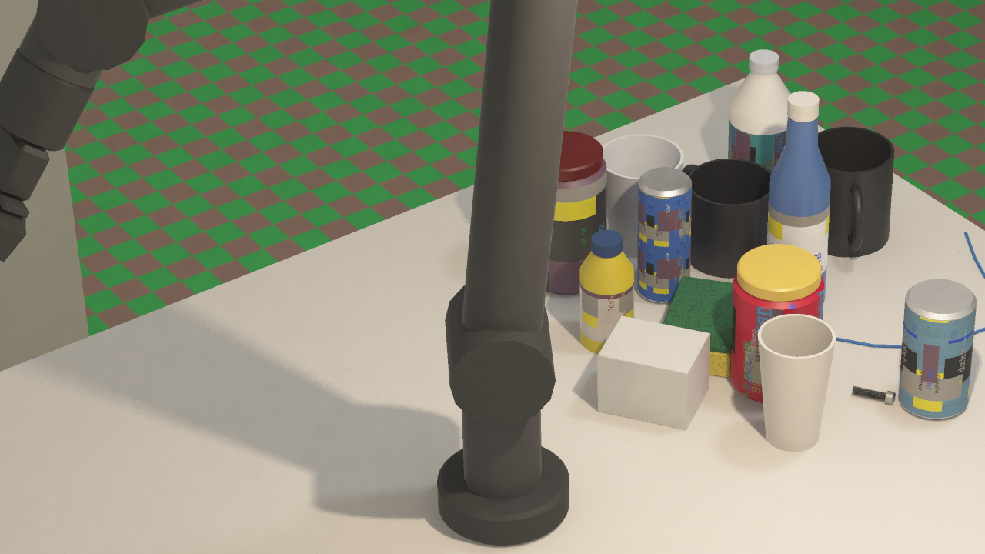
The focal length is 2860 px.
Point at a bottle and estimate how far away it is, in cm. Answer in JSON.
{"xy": [605, 289], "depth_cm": 276.2}
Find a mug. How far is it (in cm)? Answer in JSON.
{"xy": [857, 189], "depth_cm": 287.6}
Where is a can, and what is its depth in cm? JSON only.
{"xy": [663, 232], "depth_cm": 282.3}
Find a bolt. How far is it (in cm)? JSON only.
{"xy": [875, 394], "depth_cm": 272.7}
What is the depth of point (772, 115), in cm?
292.3
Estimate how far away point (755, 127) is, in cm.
292.9
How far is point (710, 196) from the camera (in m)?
2.953
